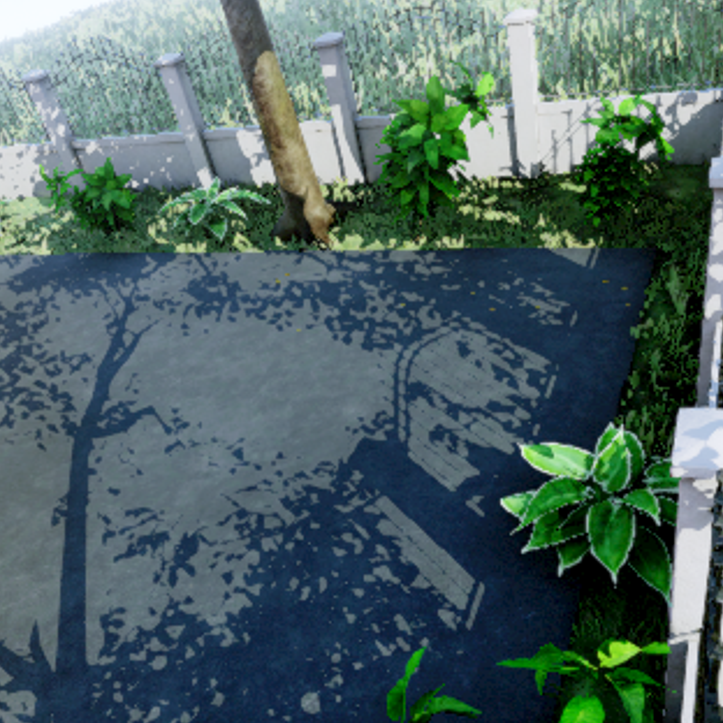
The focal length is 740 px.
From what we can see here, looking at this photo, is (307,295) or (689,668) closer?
(689,668)

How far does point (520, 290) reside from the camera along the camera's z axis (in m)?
10.1

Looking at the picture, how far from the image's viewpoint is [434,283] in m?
10.8

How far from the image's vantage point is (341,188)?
1464cm

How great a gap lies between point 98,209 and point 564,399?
9.68 m

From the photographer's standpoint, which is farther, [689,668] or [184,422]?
[184,422]

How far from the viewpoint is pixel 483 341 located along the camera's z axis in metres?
9.20

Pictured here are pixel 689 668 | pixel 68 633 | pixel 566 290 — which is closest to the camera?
pixel 689 668

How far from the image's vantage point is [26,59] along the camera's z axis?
32.2 m

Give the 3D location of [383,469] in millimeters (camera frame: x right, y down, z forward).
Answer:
(253, 1134, 7556)

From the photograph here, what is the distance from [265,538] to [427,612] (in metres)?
1.92

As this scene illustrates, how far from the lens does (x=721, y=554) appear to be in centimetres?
220

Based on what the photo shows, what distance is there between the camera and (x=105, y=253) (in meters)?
14.5

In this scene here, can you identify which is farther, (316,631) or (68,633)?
(68,633)

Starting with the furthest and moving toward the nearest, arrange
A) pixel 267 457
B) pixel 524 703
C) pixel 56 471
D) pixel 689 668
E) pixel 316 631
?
pixel 56 471 → pixel 267 457 → pixel 316 631 → pixel 524 703 → pixel 689 668

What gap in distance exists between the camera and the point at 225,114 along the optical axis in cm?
1722

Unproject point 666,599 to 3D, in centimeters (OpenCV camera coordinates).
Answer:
(229, 177, 518)

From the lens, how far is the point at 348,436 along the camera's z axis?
321 inches

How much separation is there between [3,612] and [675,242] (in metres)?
9.09

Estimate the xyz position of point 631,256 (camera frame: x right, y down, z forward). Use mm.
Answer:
(3768, -1416, 10235)

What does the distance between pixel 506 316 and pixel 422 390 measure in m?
1.78

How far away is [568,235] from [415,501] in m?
5.94

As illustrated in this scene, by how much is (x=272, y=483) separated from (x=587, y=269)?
5329mm
